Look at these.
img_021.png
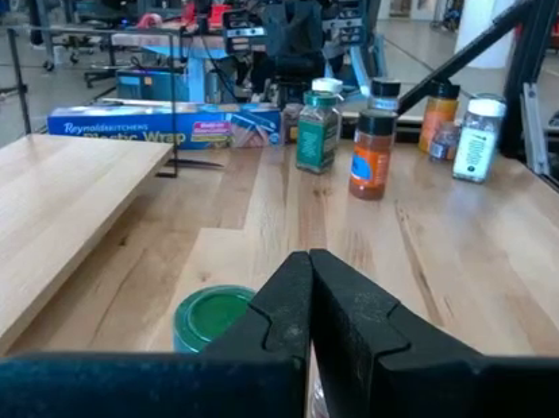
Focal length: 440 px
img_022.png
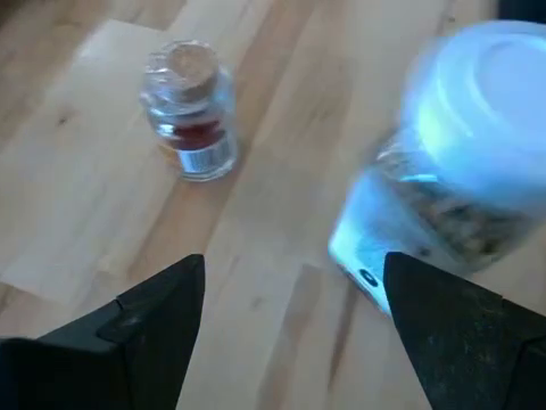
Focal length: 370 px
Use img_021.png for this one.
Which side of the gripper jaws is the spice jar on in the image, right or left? right
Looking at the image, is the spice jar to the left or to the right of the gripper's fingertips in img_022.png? left
